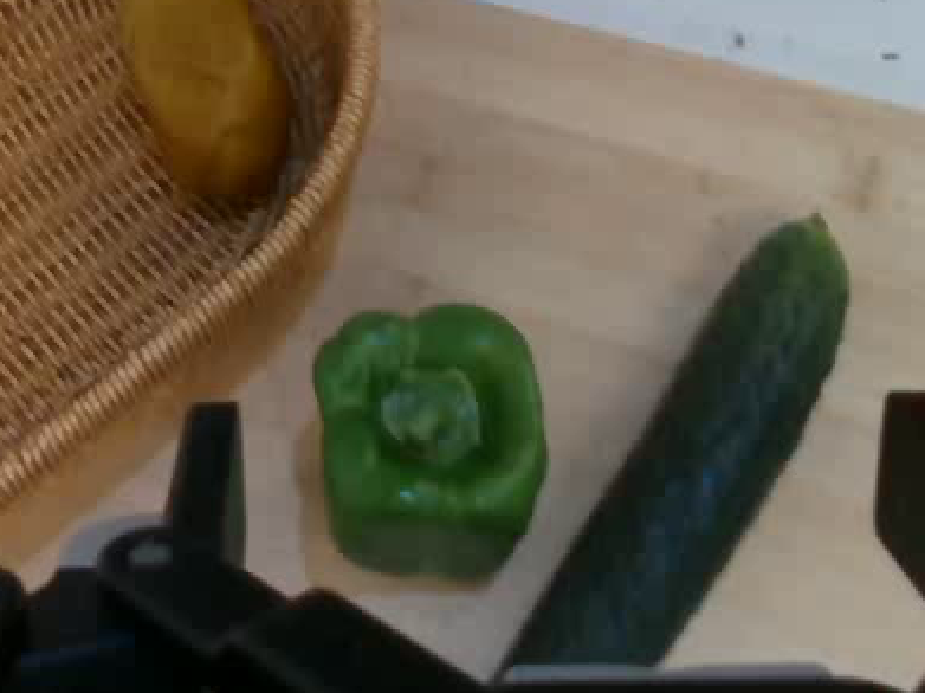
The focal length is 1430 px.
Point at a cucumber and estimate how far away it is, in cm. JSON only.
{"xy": [682, 500], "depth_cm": 41.6}
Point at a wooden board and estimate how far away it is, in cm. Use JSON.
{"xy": [573, 180], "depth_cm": 52.2}
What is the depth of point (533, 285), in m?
0.503
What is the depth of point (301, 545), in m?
0.468
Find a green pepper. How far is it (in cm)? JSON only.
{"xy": [436, 460], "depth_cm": 40.2}
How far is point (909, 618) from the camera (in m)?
0.428
